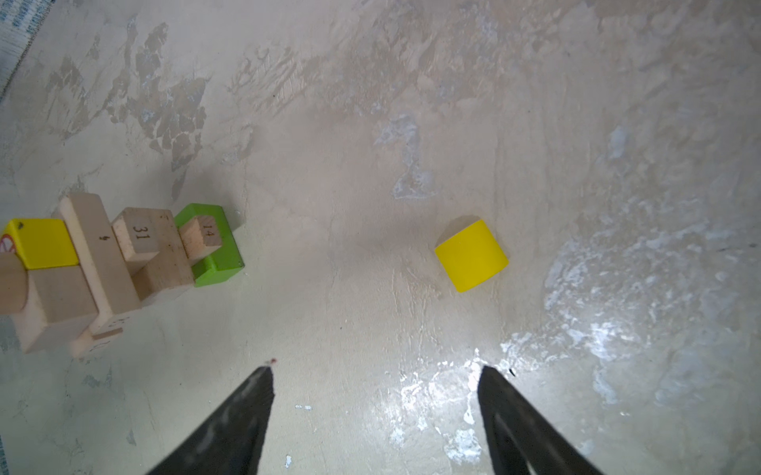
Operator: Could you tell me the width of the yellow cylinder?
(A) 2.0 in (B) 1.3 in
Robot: B
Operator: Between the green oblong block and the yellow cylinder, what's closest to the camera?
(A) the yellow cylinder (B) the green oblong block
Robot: A
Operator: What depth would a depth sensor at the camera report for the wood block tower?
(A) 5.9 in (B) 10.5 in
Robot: A
